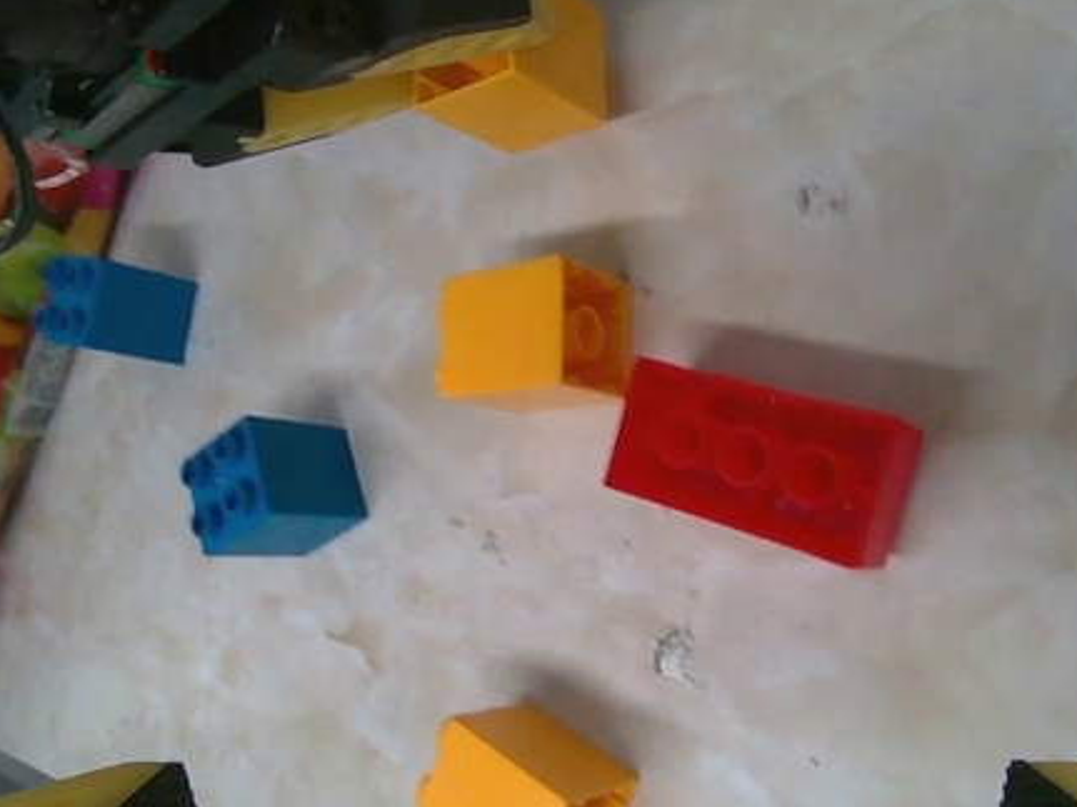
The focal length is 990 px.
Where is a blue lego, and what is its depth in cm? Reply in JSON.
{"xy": [276, 490], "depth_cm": 27.8}
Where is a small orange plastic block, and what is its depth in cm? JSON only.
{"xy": [526, 803], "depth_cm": 22.3}
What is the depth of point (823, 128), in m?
0.23
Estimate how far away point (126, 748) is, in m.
0.36
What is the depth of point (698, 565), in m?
0.24
